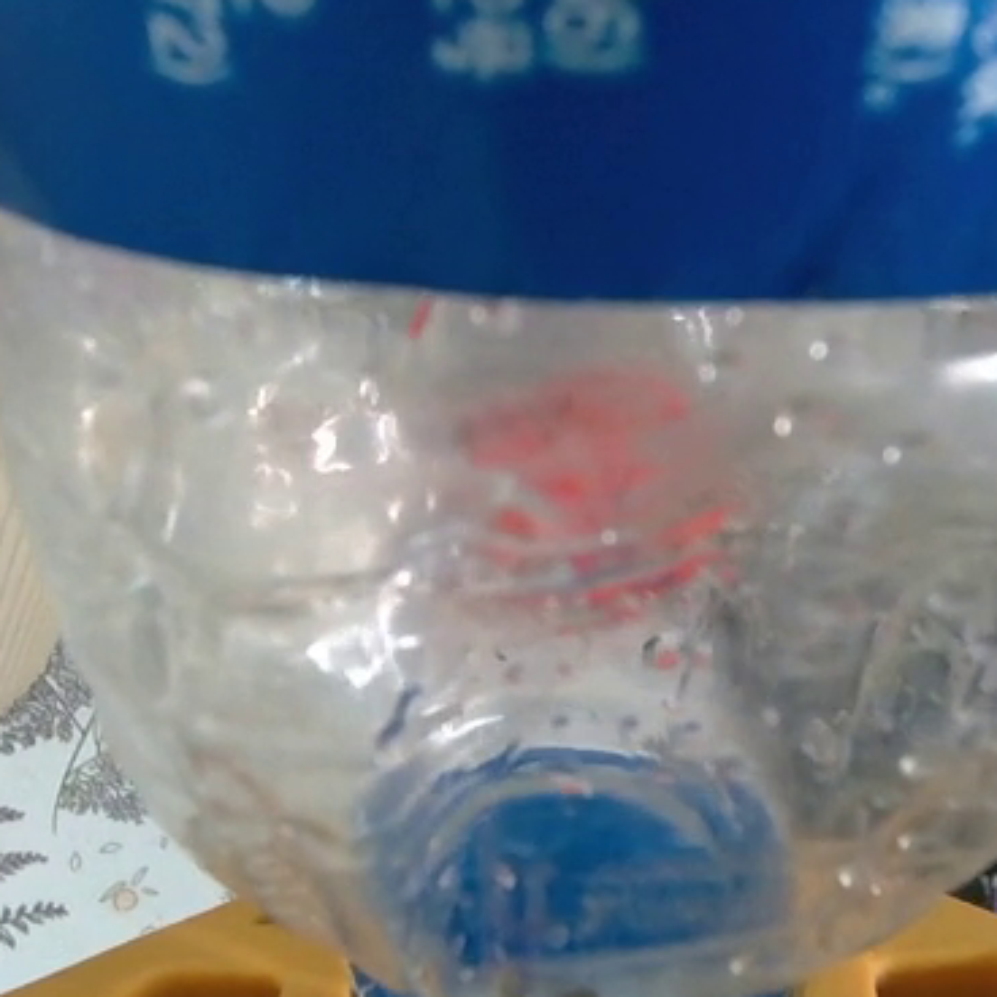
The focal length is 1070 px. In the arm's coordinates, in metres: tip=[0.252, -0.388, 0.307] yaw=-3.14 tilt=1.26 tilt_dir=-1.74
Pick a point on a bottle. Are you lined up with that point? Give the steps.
Bottle: at (610, 329)
Going straight down, the gripper lands at: (570, 909)
Gap right in the image ≈ -0.026 m (as if seen from straight overhead; perspective puts the point's pixel right of the landing spot)
Gap up in the image ≈ -0.001 m
Image right, in the arm's axes = (cos(yaw), sin(yaw)) = (cos(-3.14), sin(-3.14)) = (-1.000, -0.002)
Image up, in the arm's axes = (-sin(yaw), cos(yaw)) = (0.002, -1.000)
Move = gap right × image right + gap up × image up = -0.026 × (-1.000, -0.002) + (-0.001) × (0.002, -1.000) = (0.026, 0.001) m
New position = tip + move = (0.252, -0.388) + (0.026, 0.001) = (0.278, -0.387) m
Distance to move = √(0.026² + 0.001²) = 0.026 m
Lined up (within 0.02 m)? 0.026 ≥ 0.02, so no
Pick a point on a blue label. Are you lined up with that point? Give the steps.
Blue label: at (629, 79)
Going straight down, the gripper lands at: (570, 909)
Gap right in the image ≈ -0.031 m (as if seen from straight overhead; perspective puts the point's pixel right of the landing spot)
Gap up in the image ≈ 0.001 m
Image right, in the arm's axes = (cos(yaw), sin(yaw)) = (cos(-3.14), sin(-3.14)) = (-1.000, -0.002)
Image up, in the arm's axes = (-sin(yaw), cos(yaw)) = (0.002, -1.000)
Move = gap right × image right + gap up × image up = -0.031 × (-1.000, -0.002) + 0.001 × (0.002, -1.000) = (0.031, -0.001) m
New position = tip + move = (0.252, -0.388) + (0.031, -0.001) = (0.283, -0.389) m
Distance to move = √(0.031² + (-0.001)²) = 0.031 m
Lined up (within 0.02 m)? 0.031 ≥ 0.02, so no
